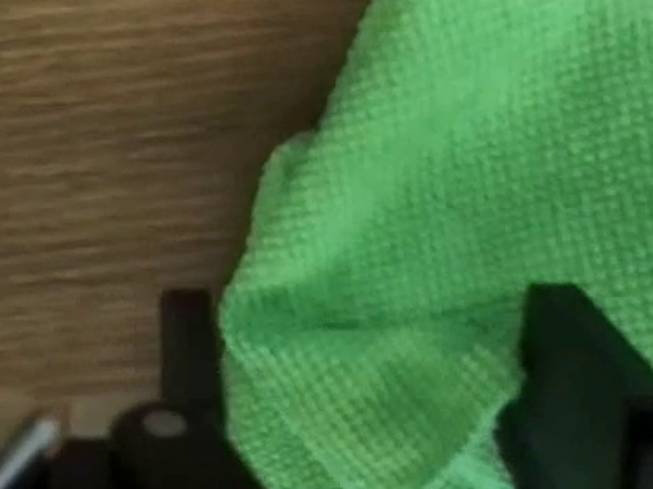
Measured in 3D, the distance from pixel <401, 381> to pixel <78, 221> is 6.6 cm.
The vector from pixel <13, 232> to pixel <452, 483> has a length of 8.9 cm.
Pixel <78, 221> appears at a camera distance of 21.0 cm.
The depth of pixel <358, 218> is 19.2 cm.
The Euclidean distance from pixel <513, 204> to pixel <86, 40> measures 7.7 cm.
